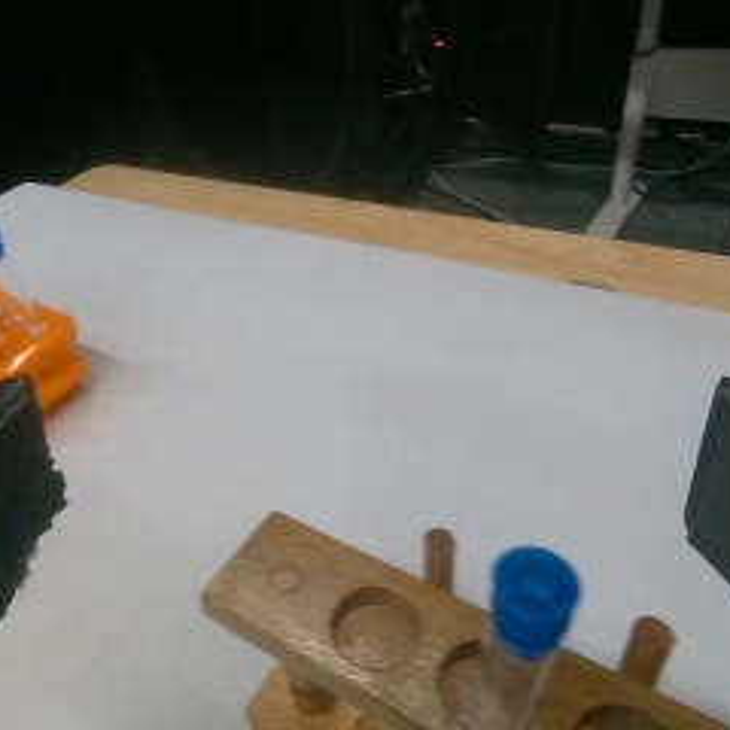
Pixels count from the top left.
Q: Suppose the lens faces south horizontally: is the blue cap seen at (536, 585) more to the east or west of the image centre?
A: West.
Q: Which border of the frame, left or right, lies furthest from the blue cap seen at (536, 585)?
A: Left.
